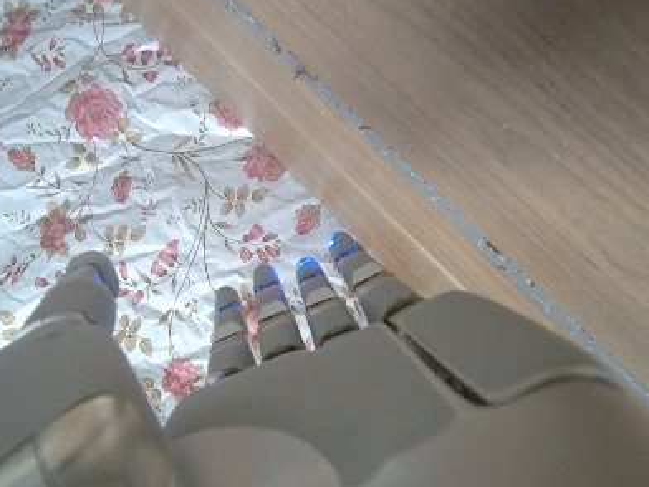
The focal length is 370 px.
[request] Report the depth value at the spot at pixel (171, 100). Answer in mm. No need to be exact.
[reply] 528
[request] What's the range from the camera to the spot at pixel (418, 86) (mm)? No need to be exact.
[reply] 192
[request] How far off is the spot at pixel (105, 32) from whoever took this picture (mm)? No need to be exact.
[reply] 539
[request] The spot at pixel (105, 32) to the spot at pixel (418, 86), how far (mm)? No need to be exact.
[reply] 563
